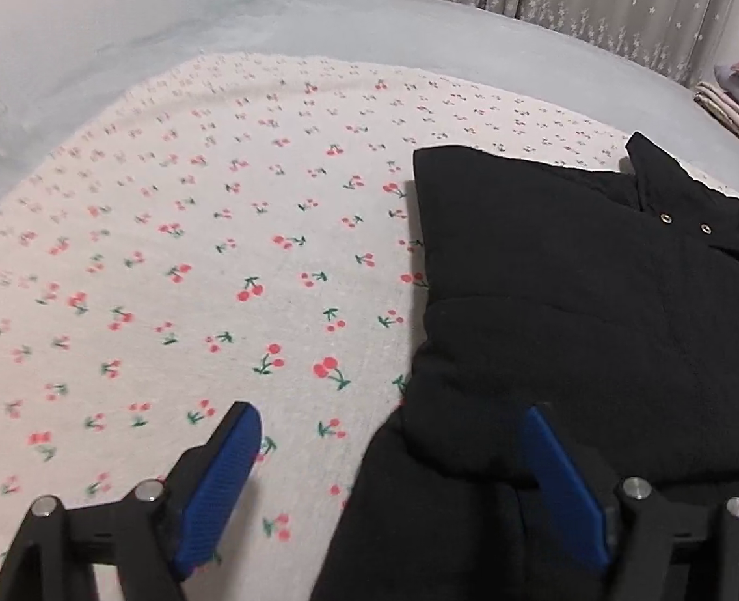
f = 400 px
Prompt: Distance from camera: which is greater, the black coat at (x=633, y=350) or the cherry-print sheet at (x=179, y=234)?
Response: The cherry-print sheet.

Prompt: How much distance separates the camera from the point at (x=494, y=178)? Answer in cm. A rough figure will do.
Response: 24 cm.

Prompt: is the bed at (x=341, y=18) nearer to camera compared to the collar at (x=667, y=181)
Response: No.

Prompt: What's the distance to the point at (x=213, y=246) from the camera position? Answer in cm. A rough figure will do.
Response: 22 cm.

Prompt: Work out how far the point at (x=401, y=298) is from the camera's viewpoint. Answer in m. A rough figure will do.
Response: 0.21 m.

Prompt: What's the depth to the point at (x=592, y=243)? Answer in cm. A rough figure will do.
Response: 20 cm.

